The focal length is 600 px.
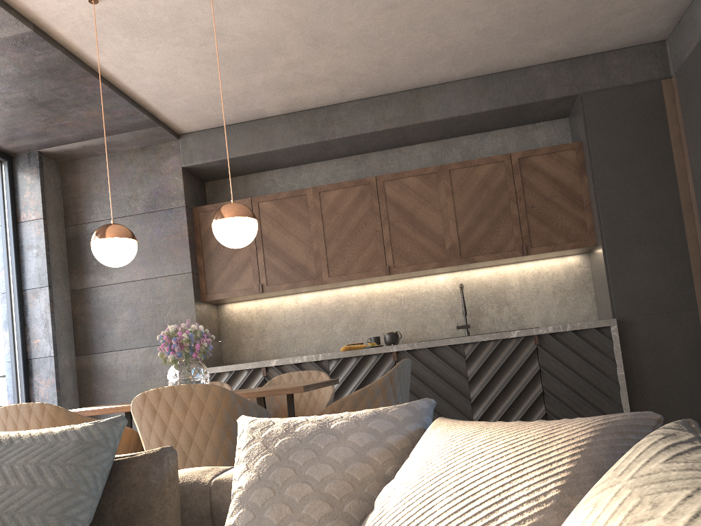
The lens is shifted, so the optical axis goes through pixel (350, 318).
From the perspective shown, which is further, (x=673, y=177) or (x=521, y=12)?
(x=673, y=177)

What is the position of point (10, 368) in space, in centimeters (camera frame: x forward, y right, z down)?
(504, -283, 42)

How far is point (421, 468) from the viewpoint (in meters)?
1.15

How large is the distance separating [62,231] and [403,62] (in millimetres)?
3374

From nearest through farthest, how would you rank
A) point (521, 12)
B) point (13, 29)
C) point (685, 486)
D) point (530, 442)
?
point (685, 486)
point (530, 442)
point (13, 29)
point (521, 12)

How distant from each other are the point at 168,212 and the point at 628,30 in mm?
3979

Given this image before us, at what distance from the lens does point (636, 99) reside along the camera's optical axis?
468 centimetres

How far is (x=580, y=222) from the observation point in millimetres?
4869

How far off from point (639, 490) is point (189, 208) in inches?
215

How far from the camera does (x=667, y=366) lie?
179 inches

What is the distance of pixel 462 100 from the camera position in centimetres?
496

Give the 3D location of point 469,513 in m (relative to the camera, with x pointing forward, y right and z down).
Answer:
(0.98, 0.19, 0.31)

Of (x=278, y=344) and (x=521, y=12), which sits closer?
(x=521, y=12)

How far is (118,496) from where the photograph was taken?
56.5 inches

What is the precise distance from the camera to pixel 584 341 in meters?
4.57

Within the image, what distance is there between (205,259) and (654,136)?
150 inches

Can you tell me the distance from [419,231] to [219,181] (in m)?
2.07

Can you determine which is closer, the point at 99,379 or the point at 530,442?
the point at 530,442

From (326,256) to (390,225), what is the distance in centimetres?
61

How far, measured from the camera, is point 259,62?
170 inches

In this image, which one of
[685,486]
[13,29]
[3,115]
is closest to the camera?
[685,486]

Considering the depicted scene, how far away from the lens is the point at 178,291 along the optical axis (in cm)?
532

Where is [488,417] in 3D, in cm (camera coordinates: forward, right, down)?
(471, 107, 77)
